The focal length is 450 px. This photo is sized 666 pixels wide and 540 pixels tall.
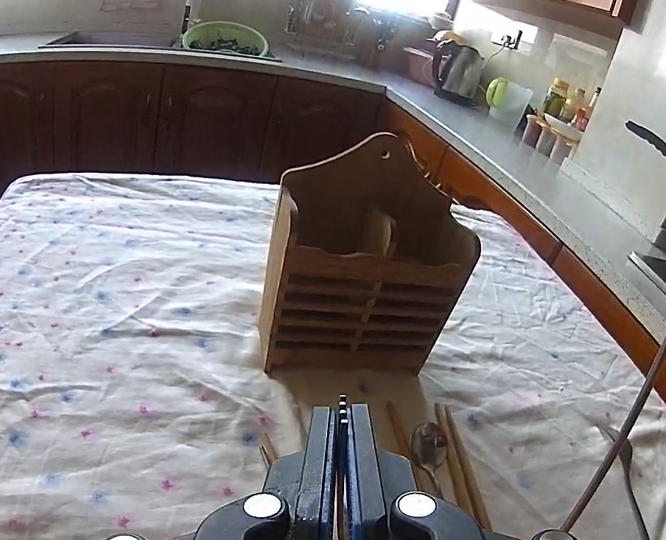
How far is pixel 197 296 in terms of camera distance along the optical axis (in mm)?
412

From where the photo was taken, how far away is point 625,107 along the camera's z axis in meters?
0.90

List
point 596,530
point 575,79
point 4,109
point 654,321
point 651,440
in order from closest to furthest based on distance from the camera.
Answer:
point 596,530, point 651,440, point 654,321, point 4,109, point 575,79

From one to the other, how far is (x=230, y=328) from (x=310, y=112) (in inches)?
46.66

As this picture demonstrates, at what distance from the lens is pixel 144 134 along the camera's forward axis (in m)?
1.32

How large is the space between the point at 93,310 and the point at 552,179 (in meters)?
1.00

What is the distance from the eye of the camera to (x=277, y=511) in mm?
74

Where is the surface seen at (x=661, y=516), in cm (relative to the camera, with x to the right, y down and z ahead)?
(31.1, 22.5, 29.7)

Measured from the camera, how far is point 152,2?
1.51m

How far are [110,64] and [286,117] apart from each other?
597mm

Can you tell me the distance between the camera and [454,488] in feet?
0.99

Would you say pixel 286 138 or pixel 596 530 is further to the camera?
pixel 286 138

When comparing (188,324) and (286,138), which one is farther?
(286,138)

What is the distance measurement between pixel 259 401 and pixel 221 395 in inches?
1.15

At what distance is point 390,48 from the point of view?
175.8 centimetres

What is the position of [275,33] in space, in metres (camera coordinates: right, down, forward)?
(-0.234, -0.983, 1.694)

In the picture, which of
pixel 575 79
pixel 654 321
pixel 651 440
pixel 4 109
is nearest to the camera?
pixel 651 440

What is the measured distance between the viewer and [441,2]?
1960mm

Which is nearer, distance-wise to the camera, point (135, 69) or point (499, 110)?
point (135, 69)

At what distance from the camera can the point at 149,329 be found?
1.180ft

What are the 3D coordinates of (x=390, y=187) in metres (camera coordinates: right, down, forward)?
(0.045, -0.066, 0.357)

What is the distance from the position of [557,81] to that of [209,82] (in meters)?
1.13

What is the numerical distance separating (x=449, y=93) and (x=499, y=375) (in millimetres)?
1386
